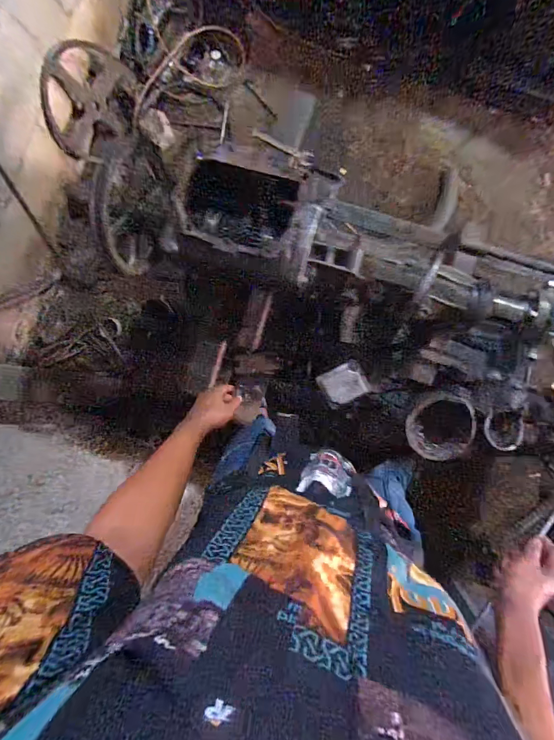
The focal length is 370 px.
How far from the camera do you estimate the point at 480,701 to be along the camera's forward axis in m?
0.24

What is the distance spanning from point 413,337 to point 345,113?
1.14m

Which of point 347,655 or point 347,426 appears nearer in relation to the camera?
point 347,655

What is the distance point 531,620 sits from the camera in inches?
18.06

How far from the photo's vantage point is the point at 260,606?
23.4 cm

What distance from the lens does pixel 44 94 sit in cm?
111.6

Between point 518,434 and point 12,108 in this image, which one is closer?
point 518,434

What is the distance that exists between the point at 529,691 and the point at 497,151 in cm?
157.0

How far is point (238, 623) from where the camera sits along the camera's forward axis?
0.22 meters

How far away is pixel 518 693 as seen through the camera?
416 millimetres

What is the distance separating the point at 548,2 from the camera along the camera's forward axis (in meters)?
1.10

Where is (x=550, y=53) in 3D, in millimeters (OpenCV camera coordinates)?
(863, -995, 1160)

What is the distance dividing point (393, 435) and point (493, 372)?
207 millimetres

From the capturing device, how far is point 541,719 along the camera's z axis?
39.4cm

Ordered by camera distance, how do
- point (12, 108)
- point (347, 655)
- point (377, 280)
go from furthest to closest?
1. point (12, 108)
2. point (377, 280)
3. point (347, 655)

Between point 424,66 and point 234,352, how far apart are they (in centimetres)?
126.7

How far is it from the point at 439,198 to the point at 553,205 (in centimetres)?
41.0

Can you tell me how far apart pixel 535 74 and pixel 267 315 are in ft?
4.28

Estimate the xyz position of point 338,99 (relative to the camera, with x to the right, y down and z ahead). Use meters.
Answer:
(0.224, -0.988, 1.349)

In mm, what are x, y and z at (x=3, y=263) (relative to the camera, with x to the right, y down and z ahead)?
(-886, -343, 1191)

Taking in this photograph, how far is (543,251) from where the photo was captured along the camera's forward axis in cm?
136.8

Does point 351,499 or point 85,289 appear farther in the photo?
point 85,289

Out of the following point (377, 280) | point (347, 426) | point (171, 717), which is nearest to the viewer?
point (171, 717)
